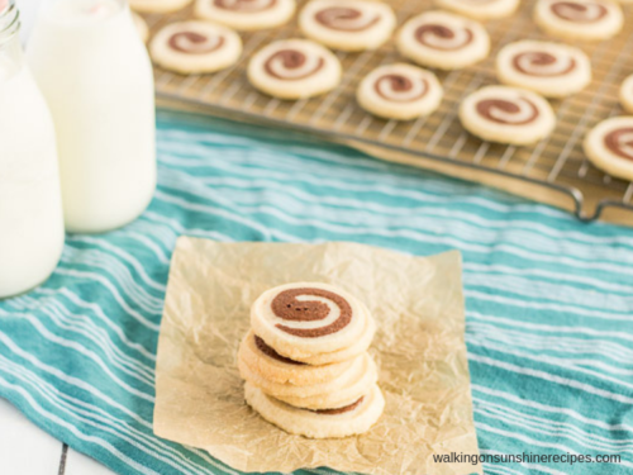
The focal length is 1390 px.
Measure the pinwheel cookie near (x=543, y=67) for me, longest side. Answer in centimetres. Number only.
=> 5.5
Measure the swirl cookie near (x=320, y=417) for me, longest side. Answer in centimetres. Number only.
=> 5.2
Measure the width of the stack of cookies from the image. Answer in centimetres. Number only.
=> 5.4
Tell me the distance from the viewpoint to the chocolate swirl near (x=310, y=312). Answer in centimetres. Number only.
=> 55.1
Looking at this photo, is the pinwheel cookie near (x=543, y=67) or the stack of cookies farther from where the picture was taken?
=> pinwheel cookie
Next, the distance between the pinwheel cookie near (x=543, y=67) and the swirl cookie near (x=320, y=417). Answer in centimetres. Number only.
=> 33.6
